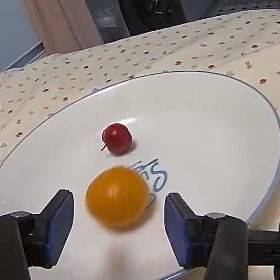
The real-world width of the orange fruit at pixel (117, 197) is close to 3.6 centimeters.
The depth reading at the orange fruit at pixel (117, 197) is 19.5 centimeters.
